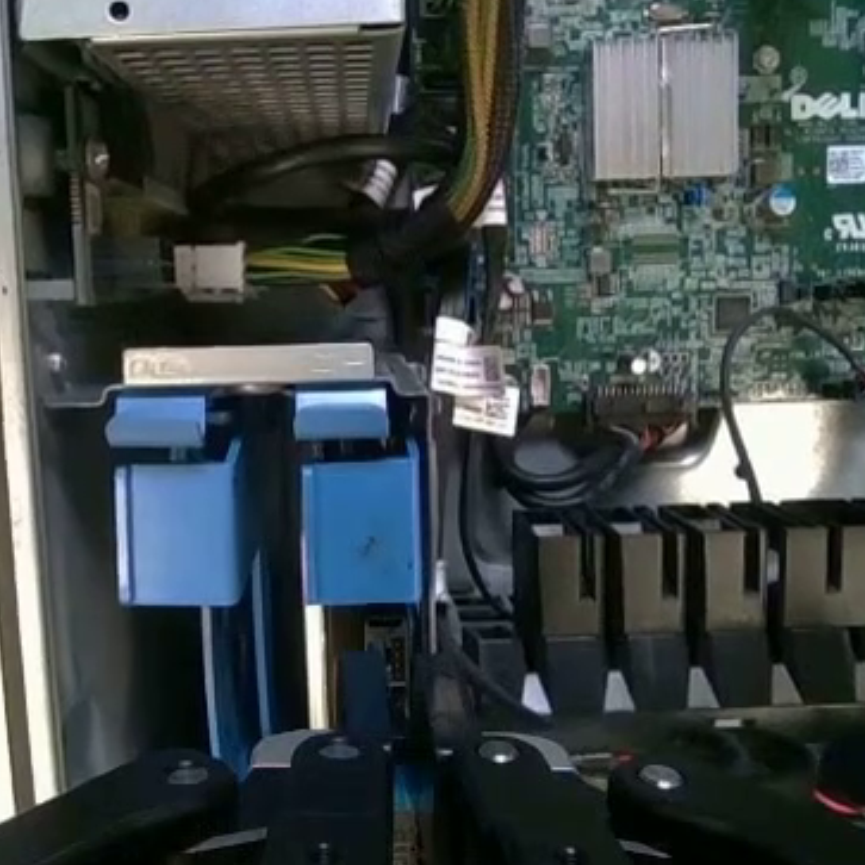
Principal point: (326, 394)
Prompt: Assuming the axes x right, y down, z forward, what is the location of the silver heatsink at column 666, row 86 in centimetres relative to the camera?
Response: (10.4, -9.4, 28.5)

